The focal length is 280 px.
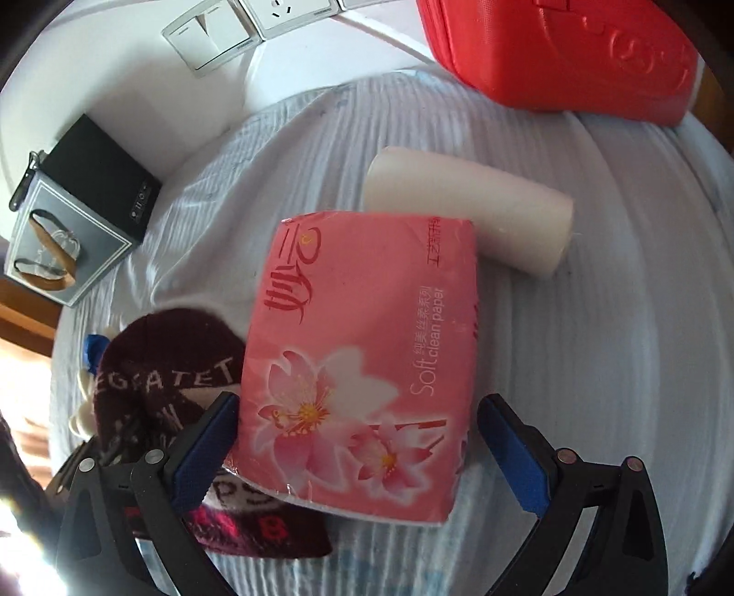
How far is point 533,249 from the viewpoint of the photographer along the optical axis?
3.82 inches

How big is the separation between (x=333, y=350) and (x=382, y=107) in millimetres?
227

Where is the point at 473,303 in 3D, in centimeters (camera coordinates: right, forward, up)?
(3.7, 8.8, 0.3)

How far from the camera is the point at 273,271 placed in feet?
0.347

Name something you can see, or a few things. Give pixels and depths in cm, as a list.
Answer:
- white paper roll (473, 216): 10.6 cm
- pink tissue pack (367, 349): 8.9 cm
- hat (161, 385): 12.5 cm

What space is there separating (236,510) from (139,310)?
0.698ft

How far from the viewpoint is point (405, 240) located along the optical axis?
0.320ft

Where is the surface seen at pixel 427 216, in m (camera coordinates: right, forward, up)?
(0.025, 0.099, 0.035)

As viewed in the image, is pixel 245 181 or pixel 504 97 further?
pixel 245 181

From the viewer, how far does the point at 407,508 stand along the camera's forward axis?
0.072m

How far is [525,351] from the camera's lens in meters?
0.114

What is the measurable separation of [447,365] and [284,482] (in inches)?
2.68

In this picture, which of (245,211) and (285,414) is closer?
(285,414)

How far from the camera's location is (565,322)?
0.111 m

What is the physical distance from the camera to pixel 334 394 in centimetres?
8.7

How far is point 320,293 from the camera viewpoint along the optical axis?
0.098 meters

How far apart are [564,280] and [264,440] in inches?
6.08

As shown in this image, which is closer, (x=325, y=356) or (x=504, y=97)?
(x=325, y=356)
